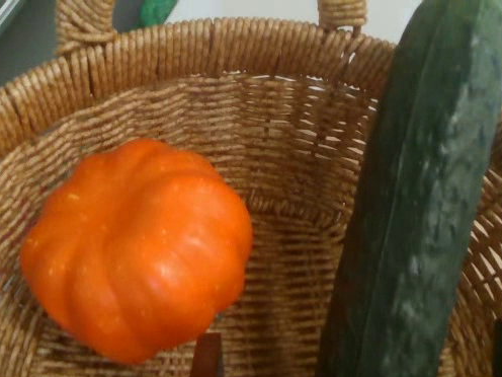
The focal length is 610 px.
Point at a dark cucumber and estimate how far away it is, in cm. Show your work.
Position in the image: (429, 144)
Edge pixels: (355, 209), (469, 236)
Span in pixels = √((469 - 355)² + (236 - 209)²) = 117 px
Physical span ≈ 3.5 cm
Depth = focal length · physical span / span in pixels = 610 · 3.5 / 117 = 18.2 cm
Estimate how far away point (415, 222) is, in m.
0.180
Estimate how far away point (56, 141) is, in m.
0.228
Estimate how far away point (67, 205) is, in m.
0.208
